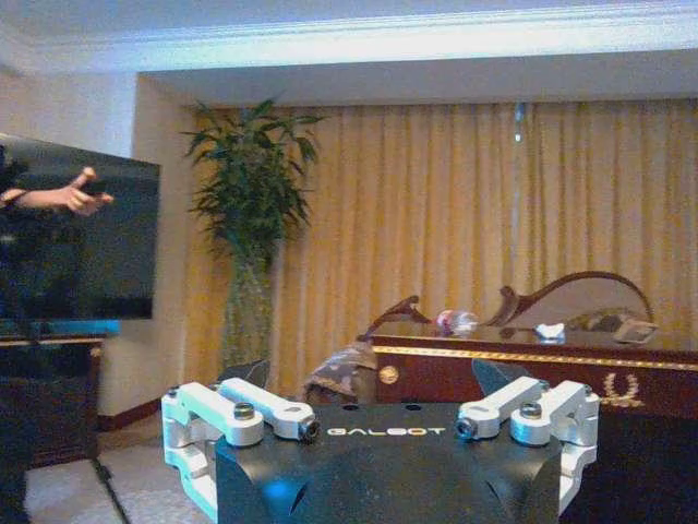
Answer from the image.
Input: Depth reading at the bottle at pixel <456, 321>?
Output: Its depth is about 1.16 metres.
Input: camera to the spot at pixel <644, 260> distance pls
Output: The spot at pixel <644, 260> sits about 2.96 metres away.
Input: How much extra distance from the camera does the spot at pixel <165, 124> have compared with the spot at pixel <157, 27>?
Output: 0.44 metres behind.
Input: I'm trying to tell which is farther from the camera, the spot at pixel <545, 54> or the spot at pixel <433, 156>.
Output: Probably the spot at pixel <433, 156>.
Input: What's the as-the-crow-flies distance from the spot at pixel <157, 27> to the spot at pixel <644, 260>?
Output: Best guess: 3.54 metres.
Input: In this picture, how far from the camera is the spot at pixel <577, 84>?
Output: Roughly 2.76 metres from the viewpoint.
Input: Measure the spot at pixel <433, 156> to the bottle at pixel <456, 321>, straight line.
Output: My estimate is 2.27 metres.
